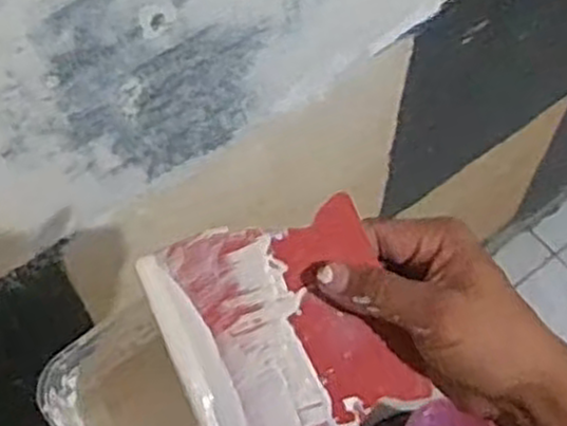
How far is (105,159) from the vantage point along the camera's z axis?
59.5 cm

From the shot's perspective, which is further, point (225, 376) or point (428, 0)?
point (428, 0)

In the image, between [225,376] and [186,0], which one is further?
[186,0]

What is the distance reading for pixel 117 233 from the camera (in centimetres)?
68.5

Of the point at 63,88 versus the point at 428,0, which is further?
the point at 428,0

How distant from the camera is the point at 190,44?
562 mm

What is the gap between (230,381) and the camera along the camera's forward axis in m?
0.386

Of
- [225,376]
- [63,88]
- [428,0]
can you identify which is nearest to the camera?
[225,376]

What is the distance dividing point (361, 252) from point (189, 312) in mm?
87

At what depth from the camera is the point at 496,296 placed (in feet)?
1.283

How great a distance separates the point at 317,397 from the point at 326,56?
37.2 cm

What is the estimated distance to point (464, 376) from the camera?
0.385 meters

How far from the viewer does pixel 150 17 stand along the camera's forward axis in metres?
0.515

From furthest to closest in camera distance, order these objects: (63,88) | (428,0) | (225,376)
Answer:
(428,0) > (63,88) > (225,376)

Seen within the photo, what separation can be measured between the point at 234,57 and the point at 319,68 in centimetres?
11.4

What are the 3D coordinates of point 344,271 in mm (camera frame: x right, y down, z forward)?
(29, 27, 383)

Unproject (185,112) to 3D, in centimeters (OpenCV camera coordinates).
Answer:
(-7.4, -7.6, 61.7)

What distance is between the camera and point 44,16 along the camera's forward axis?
1.510ft

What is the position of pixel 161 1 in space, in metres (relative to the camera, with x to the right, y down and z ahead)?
(-0.077, -0.133, 0.511)

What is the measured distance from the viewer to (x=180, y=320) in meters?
0.385

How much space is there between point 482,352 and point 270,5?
0.313 metres

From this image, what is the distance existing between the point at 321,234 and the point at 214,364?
3.11 inches

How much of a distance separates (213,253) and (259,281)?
26mm
